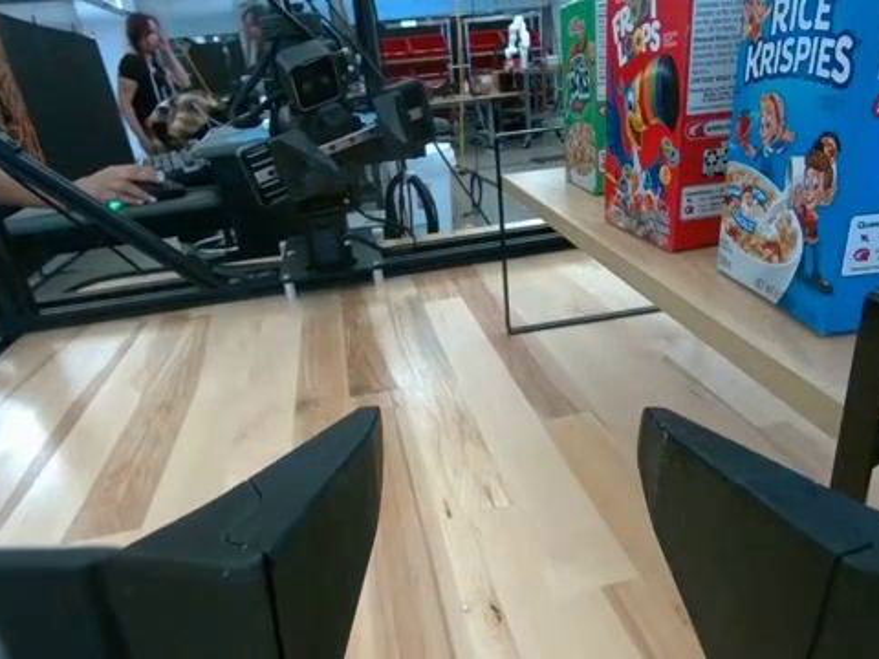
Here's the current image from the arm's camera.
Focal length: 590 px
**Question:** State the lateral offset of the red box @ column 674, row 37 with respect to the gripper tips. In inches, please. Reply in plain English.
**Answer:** For the fingers to line up with the red box, the hand should shift 3.4 inches right.

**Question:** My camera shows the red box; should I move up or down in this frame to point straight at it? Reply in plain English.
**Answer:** Judging by the wrist camera, the tool tip reaches alignment with the red box by moving up.

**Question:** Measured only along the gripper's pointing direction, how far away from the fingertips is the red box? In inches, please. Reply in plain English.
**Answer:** The gripper's remaining advance to be level with the red box is 8.1 inches.

